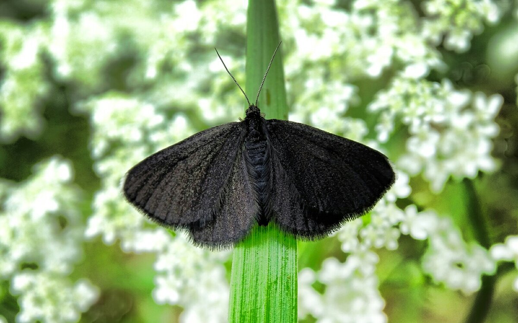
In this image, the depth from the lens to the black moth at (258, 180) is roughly 4.6 cm.
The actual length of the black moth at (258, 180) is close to 2.5 cm.
